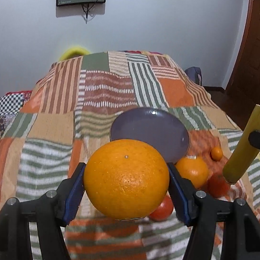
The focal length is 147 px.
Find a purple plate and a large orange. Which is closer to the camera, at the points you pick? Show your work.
Purple plate: pixel (150, 128), depth ≈ 36.3 cm
Large orange: pixel (125, 179), depth ≈ 8.3 cm
Comparison: 8.3 < 36.3
Closer to the camera: large orange
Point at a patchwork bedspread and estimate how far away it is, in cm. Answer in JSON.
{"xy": [50, 140], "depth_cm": 30.8}
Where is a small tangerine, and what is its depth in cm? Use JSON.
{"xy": [217, 152], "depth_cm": 29.4}
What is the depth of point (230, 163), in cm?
15.4
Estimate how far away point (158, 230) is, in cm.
18.0
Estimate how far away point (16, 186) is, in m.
0.209
